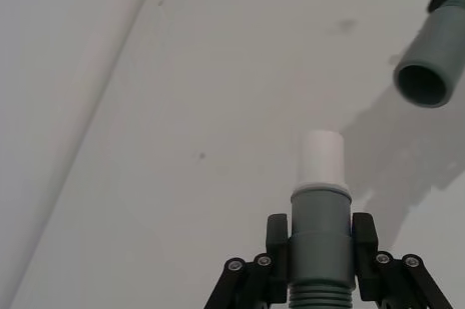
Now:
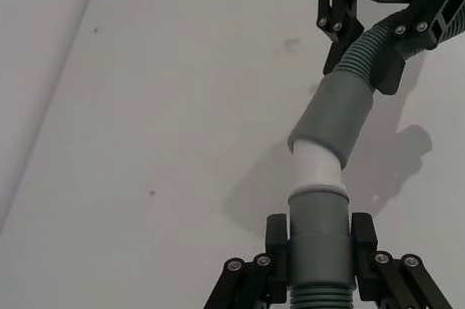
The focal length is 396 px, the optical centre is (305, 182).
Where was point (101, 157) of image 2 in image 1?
[189, 99]
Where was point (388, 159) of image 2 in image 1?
out of view
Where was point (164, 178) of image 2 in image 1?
[246, 124]
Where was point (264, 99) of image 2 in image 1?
[346, 60]
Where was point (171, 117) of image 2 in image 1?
[256, 69]
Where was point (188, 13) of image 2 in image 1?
out of view
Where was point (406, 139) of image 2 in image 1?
out of view
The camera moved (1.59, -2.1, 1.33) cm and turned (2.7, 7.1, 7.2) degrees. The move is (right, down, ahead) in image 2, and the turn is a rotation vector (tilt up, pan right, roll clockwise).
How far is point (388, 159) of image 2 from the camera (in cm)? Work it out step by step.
Same point in image 1: out of view, so can't triangulate
Depth ≈ 27.7 cm
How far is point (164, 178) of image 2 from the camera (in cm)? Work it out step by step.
Same point in image 1: (246, 124)
Lens distortion: small
Corrected for the turn = (246, 124) rotated by (-2.7, -7.1, -7.2) degrees = (189, 153)
Shift in x = 189 - 164 = 25 px
Pixels from centre = 189 - 305 = -116 px
Depth = (focal length · move right - pixels from centre · move ahead) / shift = (396 · 1.59 - (-116) · 1.33) / 25 = (629.64 - (-154.28)) / 25 = 783.92 / 25 = 31.4 cm
